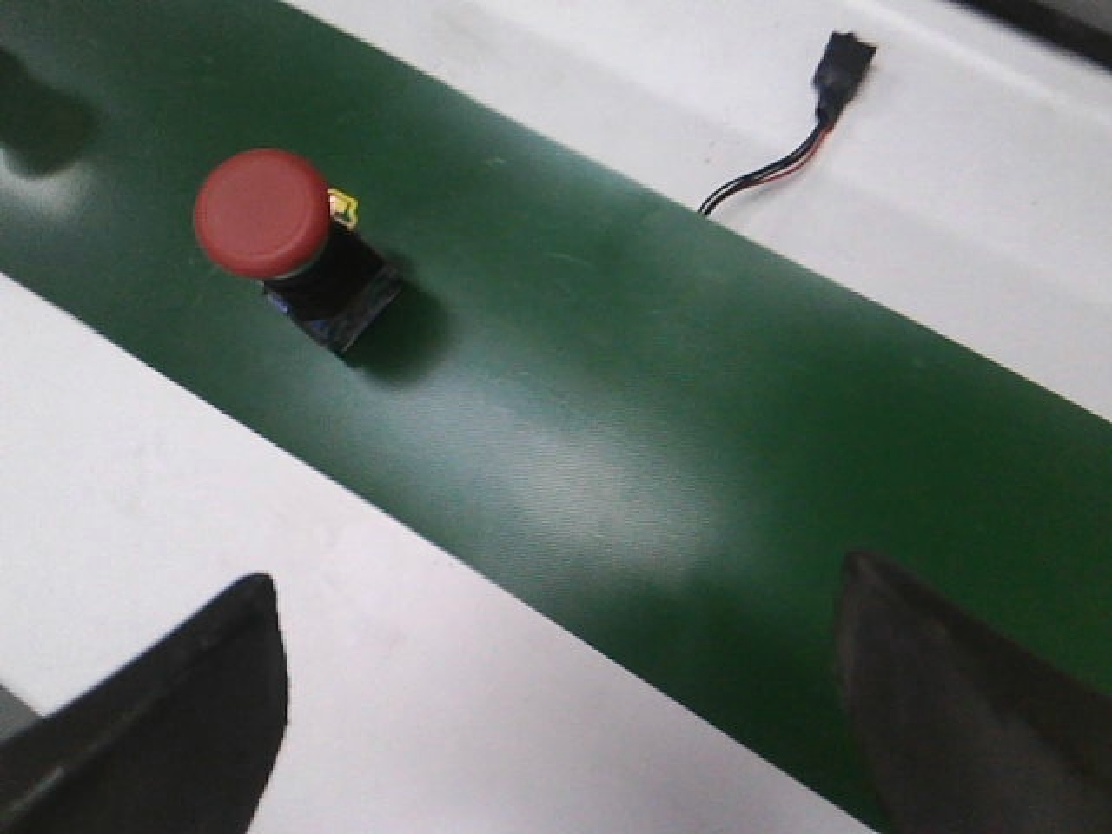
(1) The black plug at (840, 73) to the red button at (261, 209), how far?
Solution: ~10.3 inches
(2) Length of the black plug at (840, 73)?
Solution: ~1.5 inches
(3) width of the red button at (261, 209)?
Solution: ~1.3 inches
(4) I'd like the distance from the camera to the red button at (261, 209).
Solution: ~8.5 inches
(5) What's the black plug at (840, 73)'s width?
Solution: ~0.7 inches
